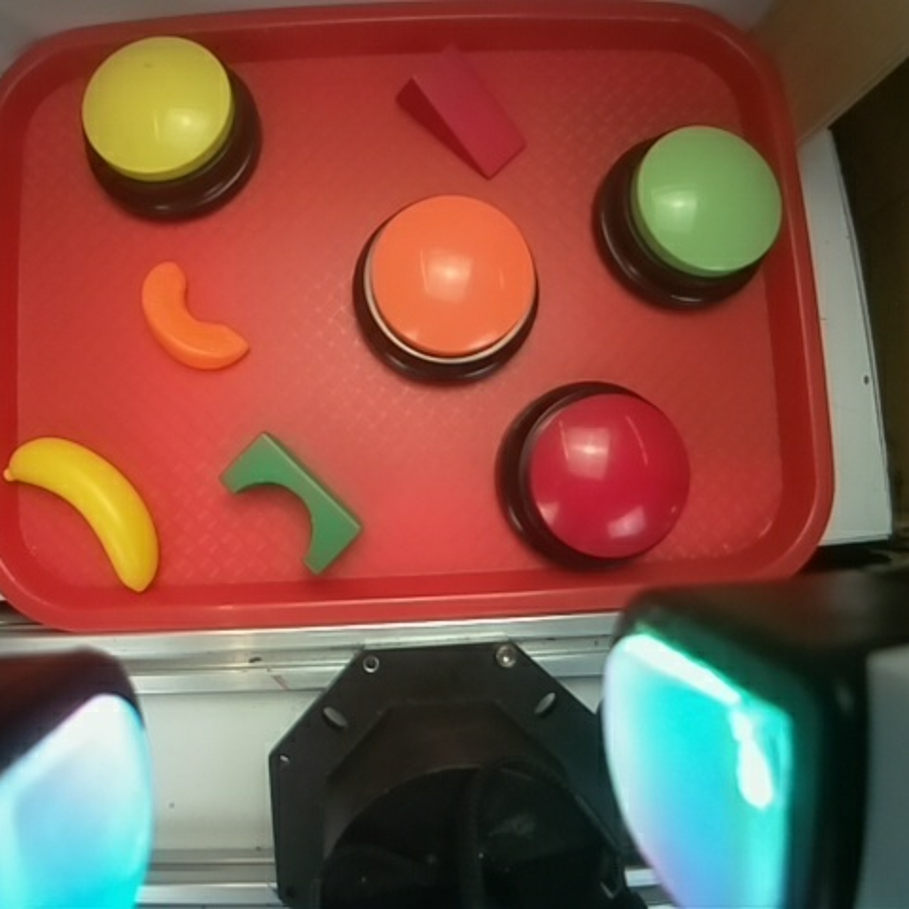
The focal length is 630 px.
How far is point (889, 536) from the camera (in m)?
0.302
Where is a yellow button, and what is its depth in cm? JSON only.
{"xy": [163, 120], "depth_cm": 27.9}
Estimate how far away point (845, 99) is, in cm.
28.2
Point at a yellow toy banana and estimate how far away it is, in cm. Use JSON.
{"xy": [89, 506], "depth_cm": 27.2}
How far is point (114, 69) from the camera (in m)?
0.281
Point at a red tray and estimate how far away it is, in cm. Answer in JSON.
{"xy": [379, 593], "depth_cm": 28.7}
